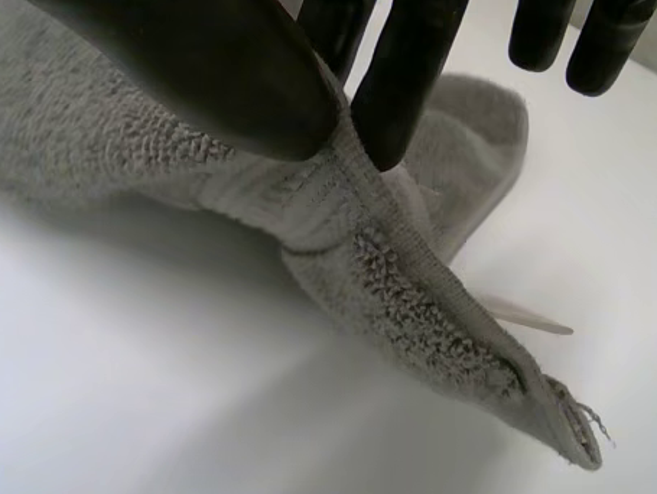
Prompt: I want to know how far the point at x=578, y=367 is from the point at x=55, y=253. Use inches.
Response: 13.3 inches

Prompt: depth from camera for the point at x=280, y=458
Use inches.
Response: 12.4 inches

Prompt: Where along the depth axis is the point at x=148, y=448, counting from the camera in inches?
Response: 12.2 inches

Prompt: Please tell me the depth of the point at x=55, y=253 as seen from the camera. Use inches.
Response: 14.3 inches

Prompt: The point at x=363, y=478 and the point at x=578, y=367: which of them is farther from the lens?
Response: the point at x=578, y=367

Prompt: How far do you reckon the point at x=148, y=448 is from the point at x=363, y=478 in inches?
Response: 4.5 inches

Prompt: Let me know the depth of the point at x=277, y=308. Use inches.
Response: 14.3 inches

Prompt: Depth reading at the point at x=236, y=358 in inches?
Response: 13.4 inches

